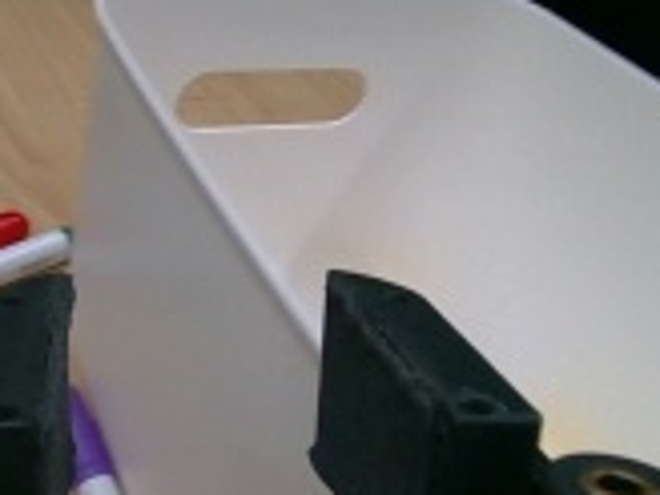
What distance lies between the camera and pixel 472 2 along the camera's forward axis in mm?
363

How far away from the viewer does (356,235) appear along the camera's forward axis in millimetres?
413

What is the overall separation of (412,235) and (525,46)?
94 mm

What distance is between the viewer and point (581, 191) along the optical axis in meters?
0.354

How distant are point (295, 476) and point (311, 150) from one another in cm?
21.2

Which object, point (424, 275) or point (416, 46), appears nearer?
point (416, 46)

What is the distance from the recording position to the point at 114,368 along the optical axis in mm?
281

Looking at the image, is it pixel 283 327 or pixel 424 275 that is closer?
pixel 283 327

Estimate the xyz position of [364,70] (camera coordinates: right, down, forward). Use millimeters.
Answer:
(12, -70, 362)

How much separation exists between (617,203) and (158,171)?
0.612ft

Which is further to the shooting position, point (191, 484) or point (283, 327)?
point (191, 484)

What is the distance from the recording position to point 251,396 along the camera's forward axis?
0.197 meters

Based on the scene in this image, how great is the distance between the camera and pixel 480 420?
73 mm

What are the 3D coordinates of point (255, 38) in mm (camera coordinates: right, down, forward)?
(-28, -76, 325)

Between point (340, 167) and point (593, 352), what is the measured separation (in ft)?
0.404

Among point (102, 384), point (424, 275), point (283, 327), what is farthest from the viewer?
point (424, 275)

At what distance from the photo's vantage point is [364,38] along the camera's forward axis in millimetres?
352

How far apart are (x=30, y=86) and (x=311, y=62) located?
0.229 m

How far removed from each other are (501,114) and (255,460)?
219mm

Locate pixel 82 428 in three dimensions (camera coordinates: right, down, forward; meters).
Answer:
(-0.087, 0.064, 0.298)

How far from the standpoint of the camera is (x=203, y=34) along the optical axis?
311 mm

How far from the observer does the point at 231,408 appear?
0.207m

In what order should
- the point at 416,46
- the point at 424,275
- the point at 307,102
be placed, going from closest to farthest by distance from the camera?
the point at 416,46 → the point at 424,275 → the point at 307,102
